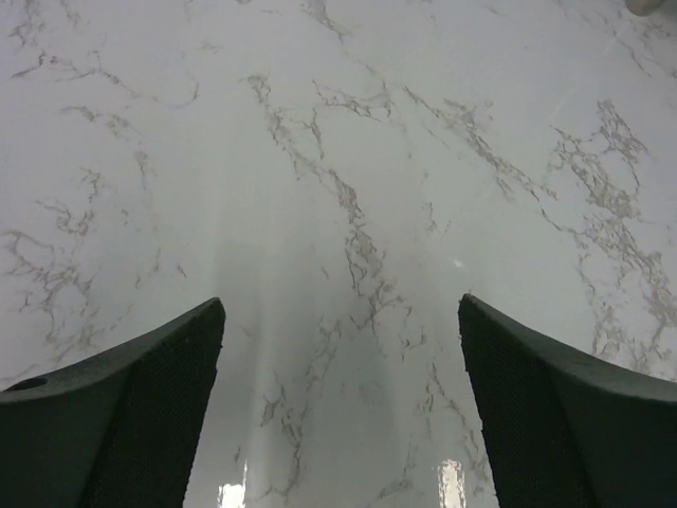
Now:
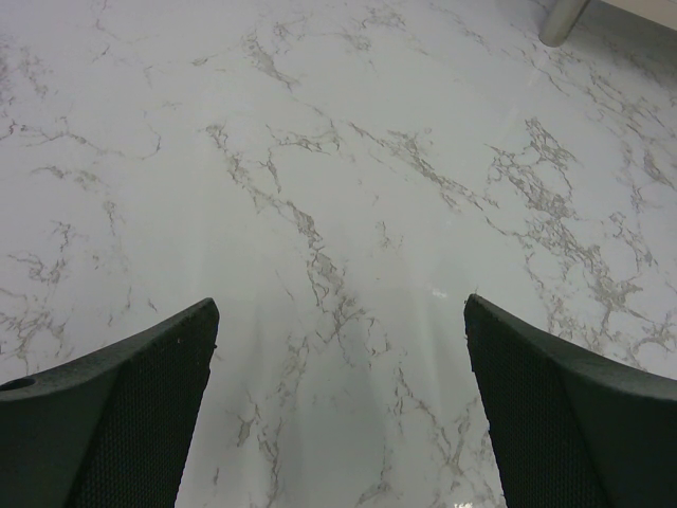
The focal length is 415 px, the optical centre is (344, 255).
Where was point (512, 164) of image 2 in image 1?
[577, 151]
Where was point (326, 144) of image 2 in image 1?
[376, 109]
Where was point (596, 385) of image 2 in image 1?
on the gripper
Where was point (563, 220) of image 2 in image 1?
[625, 221]
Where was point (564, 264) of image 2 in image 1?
[620, 269]
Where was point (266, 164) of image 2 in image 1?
[309, 125]
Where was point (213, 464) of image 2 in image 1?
[235, 441]
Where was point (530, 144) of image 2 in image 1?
[600, 130]
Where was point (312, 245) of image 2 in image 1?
[353, 221]
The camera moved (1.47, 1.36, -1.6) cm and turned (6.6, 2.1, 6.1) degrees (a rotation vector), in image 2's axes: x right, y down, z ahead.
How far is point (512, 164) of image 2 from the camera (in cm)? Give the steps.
Same point in image 1: (577, 151)
Lens distortion: small
Corrected for the turn = (577, 151) rotated by (-6.6, -2.1, -6.1) degrees = (543, 180)
Shift in x = 543 - 512 = 31 px
Pixels from centre = 543 - 344 = 199 px
Depth = (focal length * move right - pixels from centre * move ahead) / shift = (415 * 1.47 - 199 * (-1.6)) / 31 = (610.05 - (-318.4)) / 31 = 928.45 / 31 = 30.0 cm
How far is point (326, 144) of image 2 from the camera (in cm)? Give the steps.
Same point in image 1: (376, 109)
Lens distortion: small
Corrected for the turn = (376, 109) rotated by (-6.6, -2.1, -6.1) degrees = (347, 159)
Shift in x = 347 - 326 = 21 px
Pixels from centre = 347 - 344 = 3 px
Depth = (focal length * move right - pixels from centre * move ahead) / shift = (415 * 1.47 - 3 * (-1.6)) / 21 = (610.05 - (-4.8)) / 21 = 614.85 / 21 = 29.3 cm
